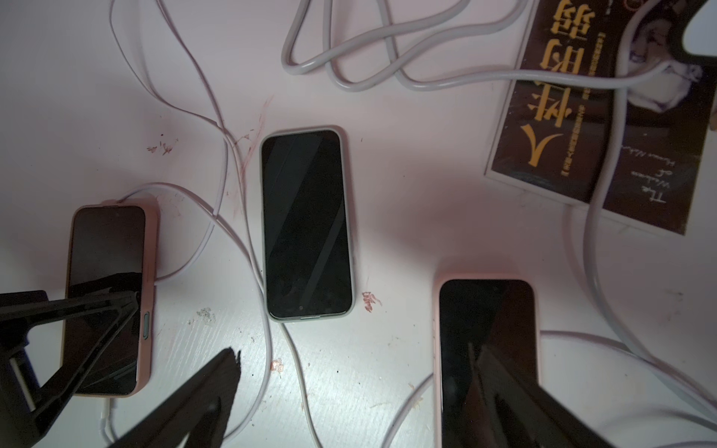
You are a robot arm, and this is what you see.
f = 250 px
Am I right that the grey-green phone at pixel (307, 224) is wider than 3 cm? True or false?
Answer:
True.
From where this photo was taken, how far away is the grey-green phone at pixel (307, 224), in centimetres?
Answer:
21.3 cm.
How long is the grey-green phone at pixel (307, 224), measured along its longest visible side, in centimetres?
Answer:
15.0 cm.
The dark book at pixel (605, 116) is how far from the grey-green phone at pixel (307, 224), in centimetres?
Answer:
25.6 cm.
